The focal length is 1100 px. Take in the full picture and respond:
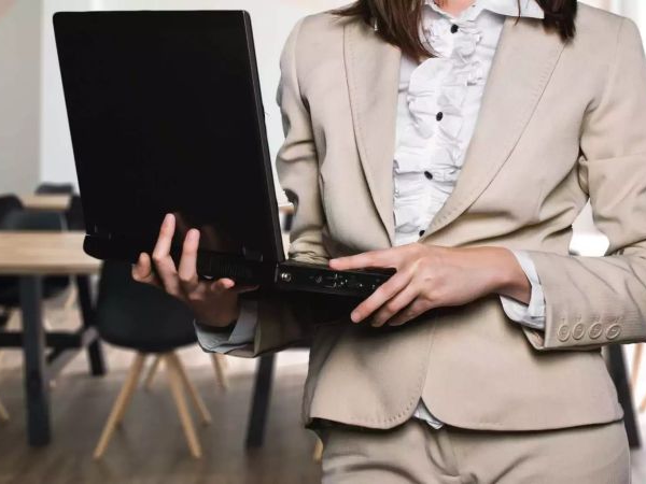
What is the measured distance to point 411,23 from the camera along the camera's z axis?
4.06 ft

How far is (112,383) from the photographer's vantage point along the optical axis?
226 inches

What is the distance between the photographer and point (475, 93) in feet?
4.08

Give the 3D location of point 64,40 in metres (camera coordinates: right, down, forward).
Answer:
(-0.28, -0.22, 1.17)

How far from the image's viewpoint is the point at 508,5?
48.8 inches

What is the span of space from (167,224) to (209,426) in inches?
152

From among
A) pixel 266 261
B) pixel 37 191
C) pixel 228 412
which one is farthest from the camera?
pixel 37 191

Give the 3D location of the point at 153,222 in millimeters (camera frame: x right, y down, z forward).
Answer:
(-188, -22, 1207)

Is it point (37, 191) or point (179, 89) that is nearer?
point (179, 89)

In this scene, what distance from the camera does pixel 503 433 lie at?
3.80ft

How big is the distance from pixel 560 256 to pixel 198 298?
406mm

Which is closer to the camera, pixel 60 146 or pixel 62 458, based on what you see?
pixel 62 458

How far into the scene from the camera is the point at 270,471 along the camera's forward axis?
14.0ft

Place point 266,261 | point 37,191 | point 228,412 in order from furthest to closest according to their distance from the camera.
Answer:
point 37,191, point 228,412, point 266,261

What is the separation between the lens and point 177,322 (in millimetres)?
4381

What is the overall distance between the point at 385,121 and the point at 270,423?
392cm

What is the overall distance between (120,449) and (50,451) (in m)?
0.29

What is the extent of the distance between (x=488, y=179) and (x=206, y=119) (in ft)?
0.98

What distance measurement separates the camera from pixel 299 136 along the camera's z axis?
128cm

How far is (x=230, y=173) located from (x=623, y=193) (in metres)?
0.41

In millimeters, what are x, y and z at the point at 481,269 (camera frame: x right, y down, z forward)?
(157, 27, 1098)

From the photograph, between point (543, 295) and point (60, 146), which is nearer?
point (543, 295)

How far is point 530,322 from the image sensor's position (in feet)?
3.76
